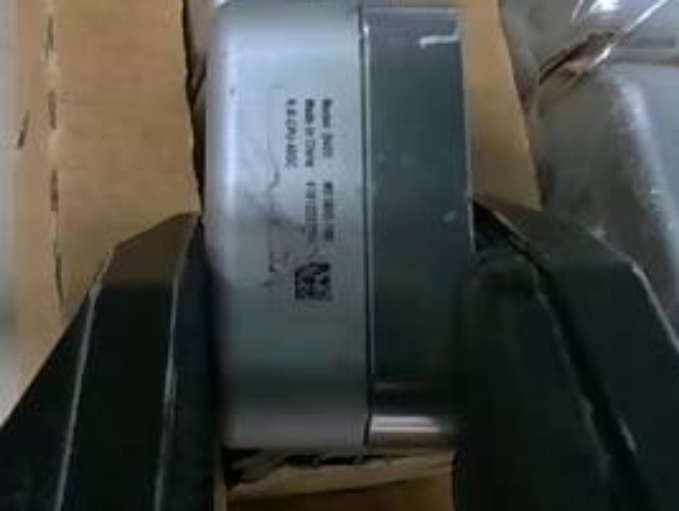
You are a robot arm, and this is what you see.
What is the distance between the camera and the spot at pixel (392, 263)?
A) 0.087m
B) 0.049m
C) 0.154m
A
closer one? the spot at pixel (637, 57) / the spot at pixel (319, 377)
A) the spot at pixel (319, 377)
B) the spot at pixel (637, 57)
A
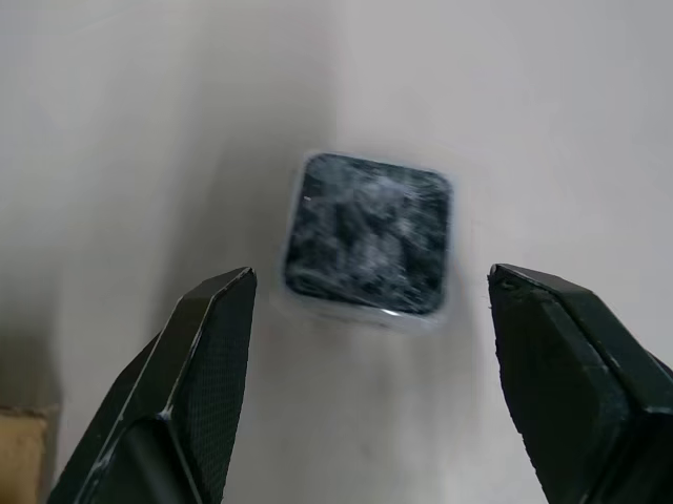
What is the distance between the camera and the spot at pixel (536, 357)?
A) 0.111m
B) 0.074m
B
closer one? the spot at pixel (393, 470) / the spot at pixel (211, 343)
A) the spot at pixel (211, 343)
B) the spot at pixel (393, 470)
A
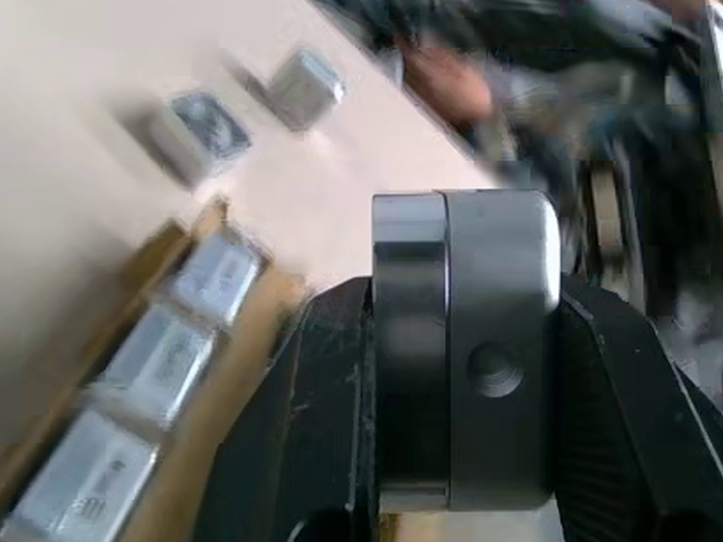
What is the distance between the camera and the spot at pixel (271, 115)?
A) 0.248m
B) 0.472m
B
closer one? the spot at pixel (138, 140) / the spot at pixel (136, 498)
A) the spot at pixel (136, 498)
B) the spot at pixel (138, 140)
A
